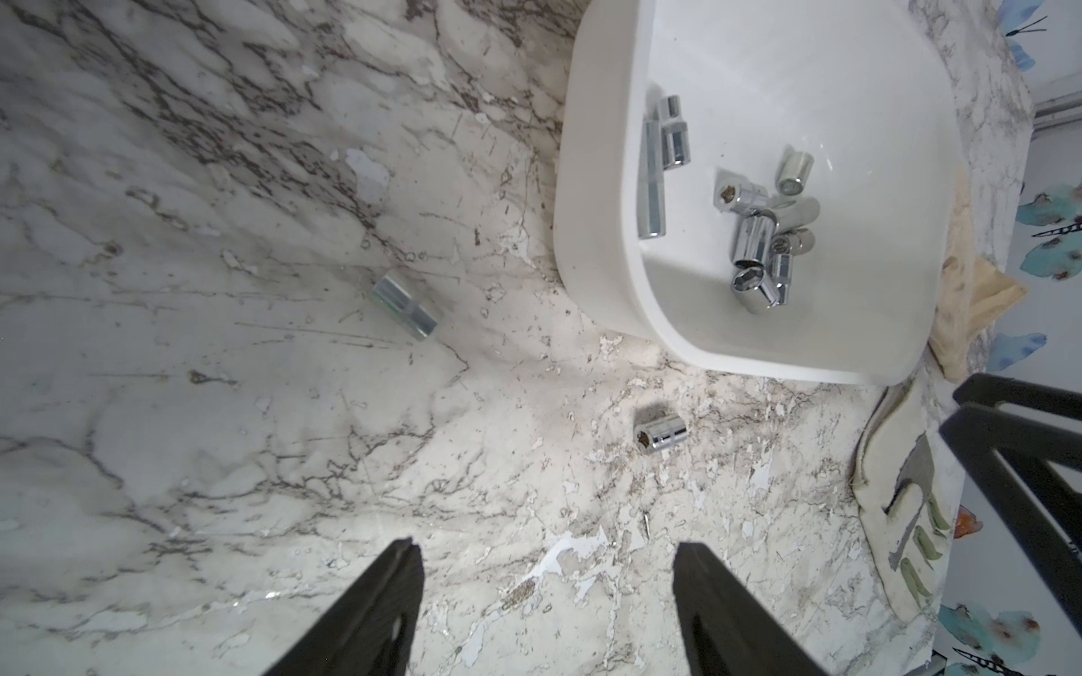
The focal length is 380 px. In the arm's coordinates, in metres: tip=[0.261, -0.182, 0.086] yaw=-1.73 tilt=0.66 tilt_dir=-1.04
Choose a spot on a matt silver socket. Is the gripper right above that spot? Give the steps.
Matt silver socket: pixel (659, 435)
Where the gripper would land: (453, 461)
Offset right in the image ≈ 0.107 m
Offset up in the image ≈ -0.002 m
Image right, in the arm's axes = (cos(yaw), sin(yaw)) = (cos(-1.73), sin(-1.73)) = (-0.159, -0.987)
Image up, in the arm's axes = (-sin(yaw), cos(yaw)) = (0.987, -0.159)
Move = offset right × image right + offset up × image up = 0.107 × (-0.159, -0.987) + (-0.002) × (0.987, -0.159) = (-0.019, -0.105) m
Goal = tip + move = (0.261, -0.182) + (-0.019, -0.105) = (0.242, -0.287) m
Length of the move = √((-0.019)² + (-0.105)²) = 0.107 m
Lined up (within 0.02 m)? 0.107 ≥ 0.02, so no
